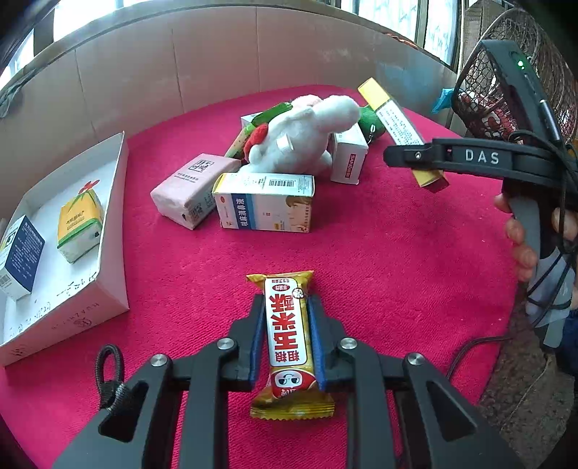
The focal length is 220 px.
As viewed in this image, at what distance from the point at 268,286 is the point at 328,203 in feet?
0.350

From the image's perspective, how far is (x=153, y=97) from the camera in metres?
0.310

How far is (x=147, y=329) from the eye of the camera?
4.55 inches

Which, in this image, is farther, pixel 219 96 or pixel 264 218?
pixel 219 96

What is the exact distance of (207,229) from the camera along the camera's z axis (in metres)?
0.168

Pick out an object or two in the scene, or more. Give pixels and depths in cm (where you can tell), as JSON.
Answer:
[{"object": "pink pack", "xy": [192, 188], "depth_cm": 15.8}, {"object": "yellow-green box", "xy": [80, 224]}, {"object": "white plush toy", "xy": [300, 141], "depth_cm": 14.6}, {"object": "wire basket", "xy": [483, 90]}, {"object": "yellow snack bar", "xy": [287, 336], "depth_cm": 9.2}, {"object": "small white box", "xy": [347, 155], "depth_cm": 18.0}]

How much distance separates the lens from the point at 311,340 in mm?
93

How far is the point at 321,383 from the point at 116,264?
0.153m

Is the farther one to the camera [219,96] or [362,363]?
[219,96]

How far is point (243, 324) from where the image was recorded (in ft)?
0.289

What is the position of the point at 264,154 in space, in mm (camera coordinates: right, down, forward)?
(-16, -64, 151)

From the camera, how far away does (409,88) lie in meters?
0.802

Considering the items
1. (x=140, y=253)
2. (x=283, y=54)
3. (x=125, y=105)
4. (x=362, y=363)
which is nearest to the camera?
(x=362, y=363)

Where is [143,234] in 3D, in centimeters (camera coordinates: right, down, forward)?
(-12.5, -0.7, 16.5)

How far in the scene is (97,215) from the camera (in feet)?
0.496

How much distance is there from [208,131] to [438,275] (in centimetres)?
34.6

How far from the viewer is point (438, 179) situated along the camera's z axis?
0.135 metres

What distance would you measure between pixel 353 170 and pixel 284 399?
187 mm
